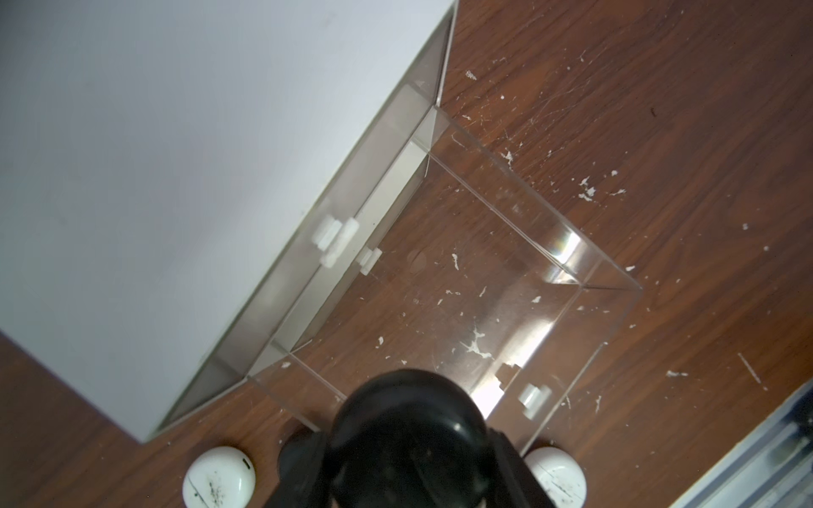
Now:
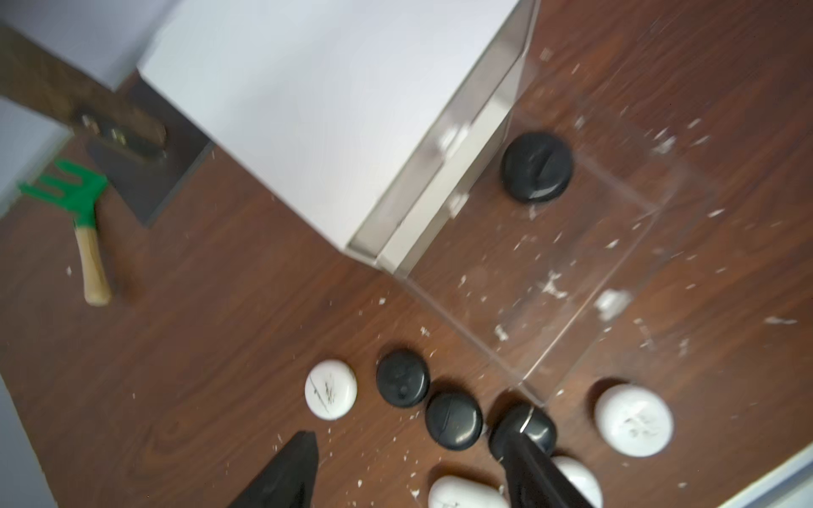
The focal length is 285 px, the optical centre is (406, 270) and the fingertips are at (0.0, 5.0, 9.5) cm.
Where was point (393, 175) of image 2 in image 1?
[236, 312]
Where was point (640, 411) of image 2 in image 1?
[559, 480]
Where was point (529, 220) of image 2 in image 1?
[452, 271]
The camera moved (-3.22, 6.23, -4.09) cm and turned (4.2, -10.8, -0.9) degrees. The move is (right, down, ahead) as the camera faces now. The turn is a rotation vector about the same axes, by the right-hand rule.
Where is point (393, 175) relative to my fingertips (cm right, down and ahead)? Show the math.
In image 1: (236, 312)
Lens distortion: small
With the camera's turn undone = (236, 312) rotated by (-4.2, 10.8, 0.9) degrees = (300, 327)
Disparity in y = 327 - 175 = 152 px
Pixels from centre = 327 - 270 = 57 px
Depth = (focal length · move down - pixels from centre · move ahead) / disparity = (285 · 6.23 - 57 · (-4.09)) / 152 = (1775.55 - (-233.13)) / 152 = 2008.68 / 152 = 13.2 cm
Right of the camera ≈ -0.6 cm
Down from the camera ≈ -4.1 cm
From the fingertips = (right, down, depth) - fingertips = (-0.6, -4.1, 13.2) - (0.0, 5.0, 9.5) = (-0.6, -9.1, 3.7) cm
Would the fingertips close on that exact spot? no
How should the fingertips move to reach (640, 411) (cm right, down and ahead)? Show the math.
In image 1: (559, 480)
Lens distortion: small
With the camera's turn undone = (559, 480) rotated by (-4.2, 10.8, 0.9) degrees = (647, 551)
Disparity in y = 551 - 411 = 140 px
Pixels from centre = 551 - 270 = 281 px
Depth = (focal length · move down - pixels from centre · move ahead) / disparity = (285 · 6.23 - 281 · (-4.09)) / 140 = (1775.55 - (-1149.29)) / 140 = 2924.84 / 140 = 20.9 cm
Right of the camera ≈ 17.3 cm
Down from the camera ≈ 9.6 cm
From the fingertips = (right, down, depth) - fingertips = (17.3, 9.6, 20.9) - (0.0, 5.0, 9.5) = (17.3, 4.6, 11.4) cm
Would the fingertips close on that exact spot? no
